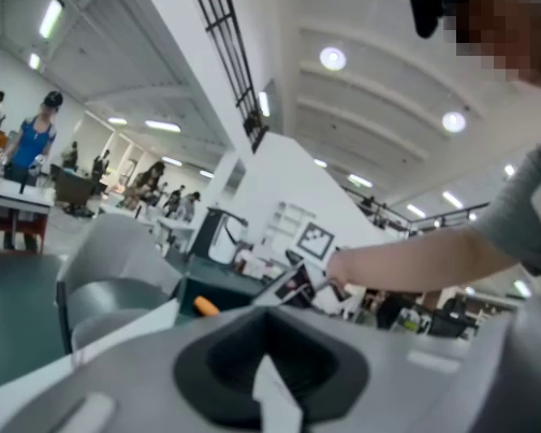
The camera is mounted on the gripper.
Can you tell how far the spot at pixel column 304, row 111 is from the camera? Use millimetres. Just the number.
5561

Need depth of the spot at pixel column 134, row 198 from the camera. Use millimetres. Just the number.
1830

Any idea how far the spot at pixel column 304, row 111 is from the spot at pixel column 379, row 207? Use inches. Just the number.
175.2

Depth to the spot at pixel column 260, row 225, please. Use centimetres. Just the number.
362.4

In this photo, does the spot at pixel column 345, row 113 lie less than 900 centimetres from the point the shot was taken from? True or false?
true

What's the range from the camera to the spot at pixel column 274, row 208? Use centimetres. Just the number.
368.5

